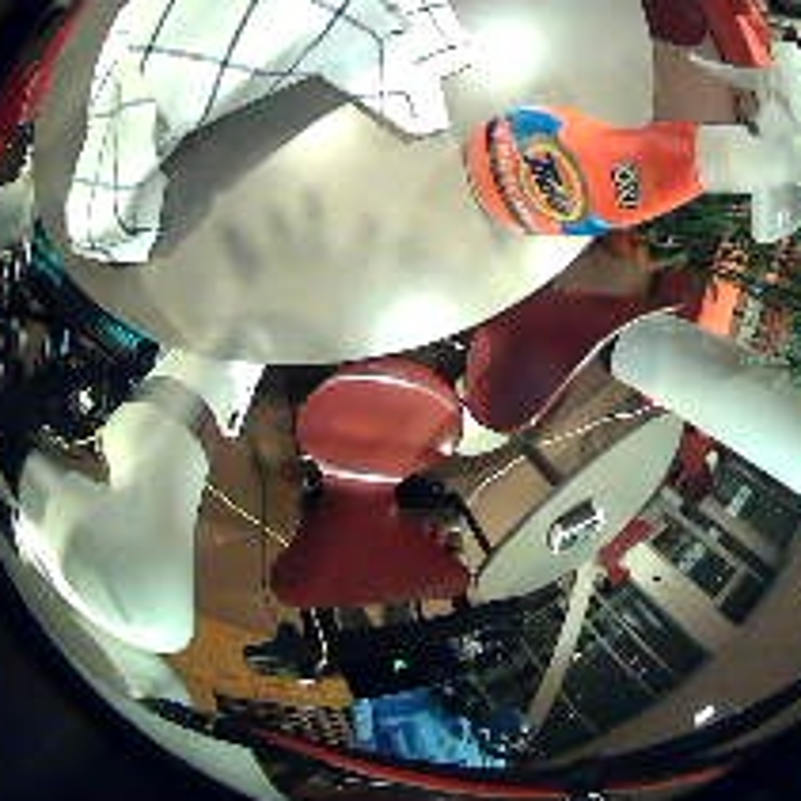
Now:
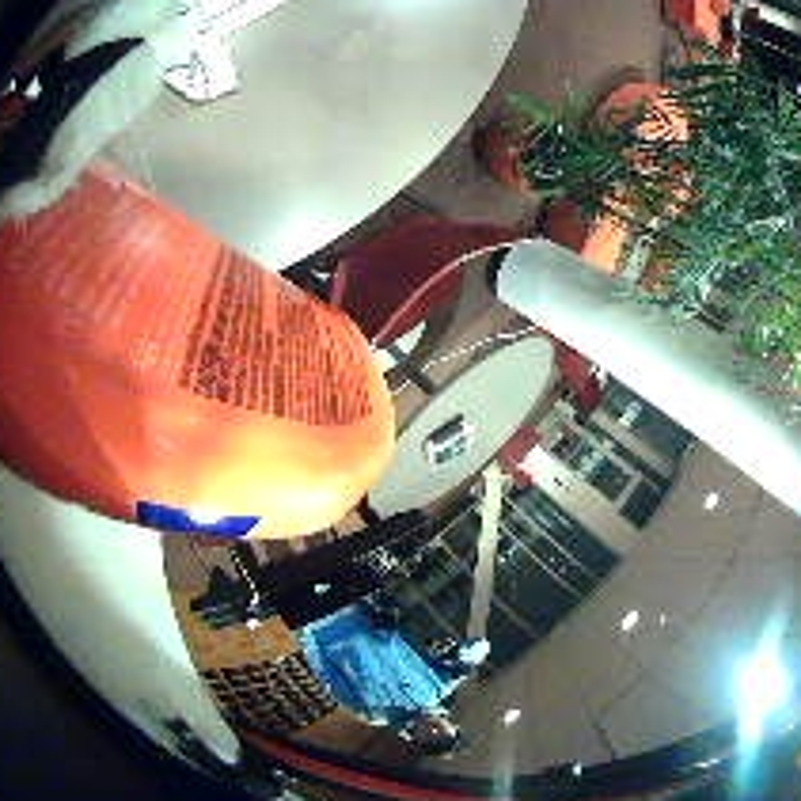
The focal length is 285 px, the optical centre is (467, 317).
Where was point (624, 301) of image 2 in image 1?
[750, 368]
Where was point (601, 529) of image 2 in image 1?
[694, 626]
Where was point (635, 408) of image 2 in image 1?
[744, 493]
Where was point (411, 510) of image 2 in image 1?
[511, 598]
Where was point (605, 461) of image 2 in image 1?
[708, 553]
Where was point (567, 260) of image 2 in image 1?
[687, 328]
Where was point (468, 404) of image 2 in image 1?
[599, 486]
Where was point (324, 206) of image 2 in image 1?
[515, 266]
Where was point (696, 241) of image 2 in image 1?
out of view
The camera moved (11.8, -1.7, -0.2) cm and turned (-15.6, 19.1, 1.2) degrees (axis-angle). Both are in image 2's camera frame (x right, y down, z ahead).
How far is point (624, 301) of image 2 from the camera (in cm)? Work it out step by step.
Match in image 1: (750, 368)
Lens distortion: too large to triangulate
Depth ~ 147.3 cm
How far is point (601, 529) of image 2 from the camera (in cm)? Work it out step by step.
Match in image 1: (694, 626)
Lens distortion: too large to triangulate
Depth ~ 416.3 cm
